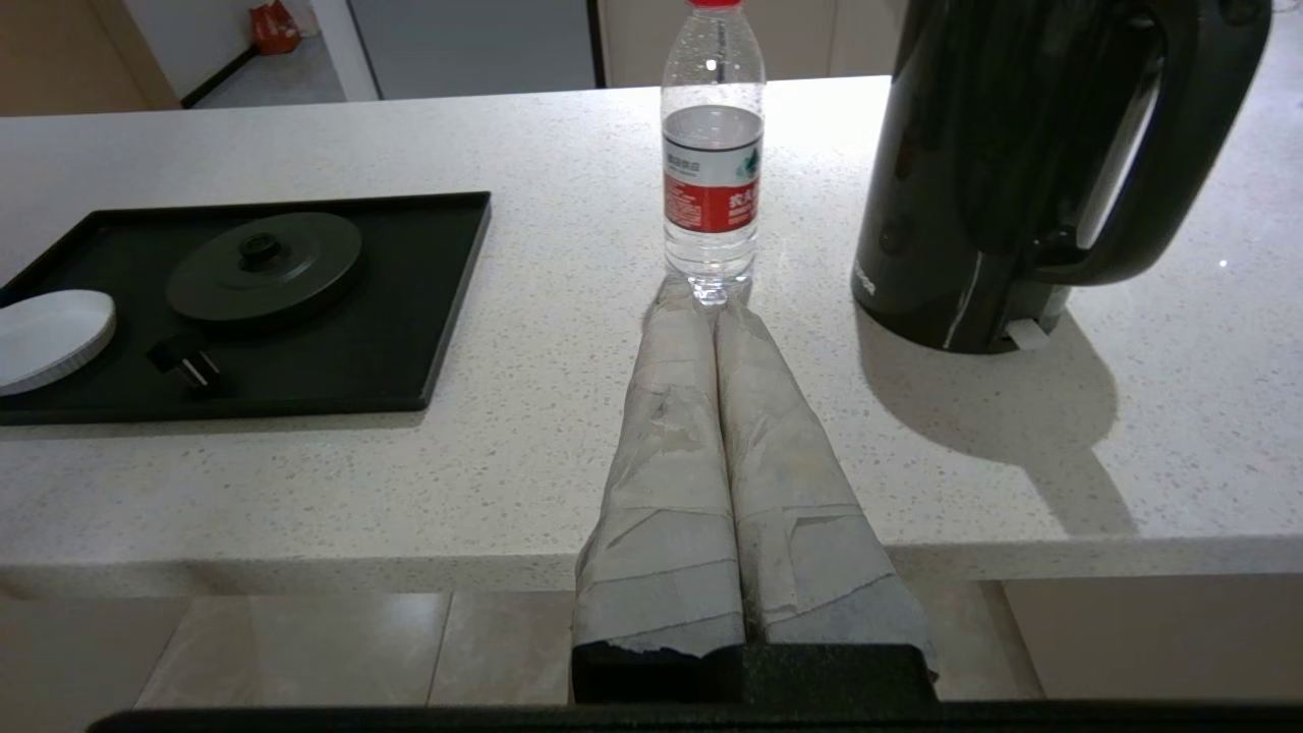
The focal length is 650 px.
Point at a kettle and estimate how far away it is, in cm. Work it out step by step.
Pixel: (1065, 100)
Edges: (882, 130), (1195, 193)
Size in the image = √((1195 - 882)² + (193 - 130)²) = 319 px
Actual size ≈ 15.2 cm
Depth = focal length · actual size / size in the image = 650 · 15.2 / 319 = 31.0 cm
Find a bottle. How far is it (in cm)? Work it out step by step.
Pixel: (713, 85)
Edges: (664, 148), (761, 152)
Size in the image = √((761 - 664)² + (152 - 148)²) = 97 px
Actual size ≈ 5.7 cm
Depth = focal length · actual size / size in the image = 650 · 5.7 / 97 = 38.2 cm
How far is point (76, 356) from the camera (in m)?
0.43
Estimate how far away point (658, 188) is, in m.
0.56
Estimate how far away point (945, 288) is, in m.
0.38
